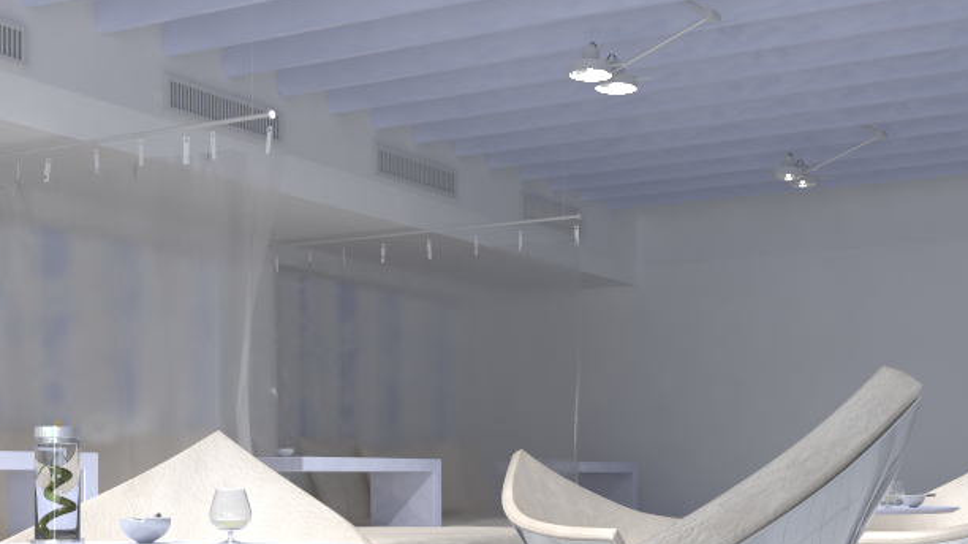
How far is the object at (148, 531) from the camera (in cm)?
237.5
